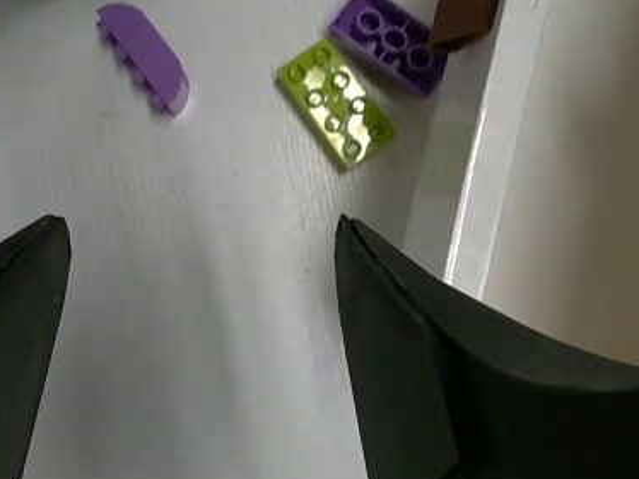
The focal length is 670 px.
For the drawer at x=595, y=192 to end up horizontally centred in the image, which way sideways does it need to move? Format: JSON
=> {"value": "left"}
What lateral direction should the gripper take to retreat from the curved purple brick at x=123, y=21? Format: JSON
=> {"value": "right"}
On screen, must the curved purple brick at x=123, y=21 move down or up to reach the drawer at x=595, y=192? Format: JSON
=> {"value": "down"}
Would advancing the gripper 40 cm along its pointing direction carry the fingertips beyond the point level with the curved purple brick at x=123, y=21? Format: JSON
=> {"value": true}
